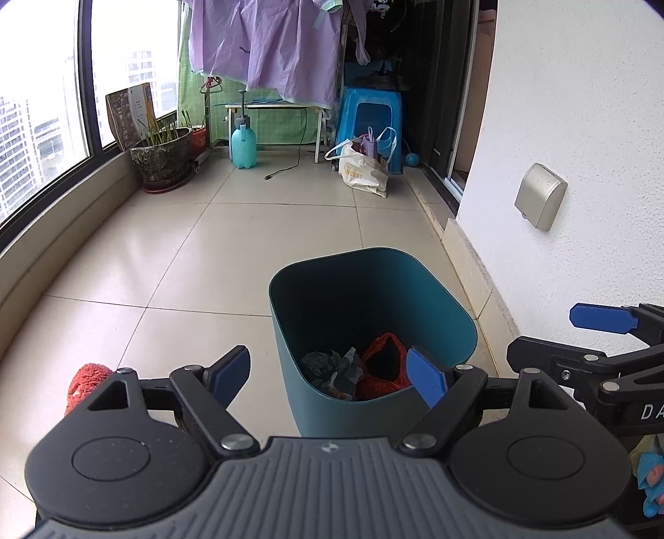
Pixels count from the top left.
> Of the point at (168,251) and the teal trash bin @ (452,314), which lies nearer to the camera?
The teal trash bin @ (452,314) is in front.
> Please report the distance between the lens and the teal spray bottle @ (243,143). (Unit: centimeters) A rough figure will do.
About 134 cm.
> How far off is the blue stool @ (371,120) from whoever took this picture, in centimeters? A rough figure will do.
Roughly 134 cm.
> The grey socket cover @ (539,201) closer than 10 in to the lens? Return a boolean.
False
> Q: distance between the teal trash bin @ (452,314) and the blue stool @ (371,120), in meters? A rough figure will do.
Just about 1.24 m.
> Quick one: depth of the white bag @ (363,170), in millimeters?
About 1212 mm.
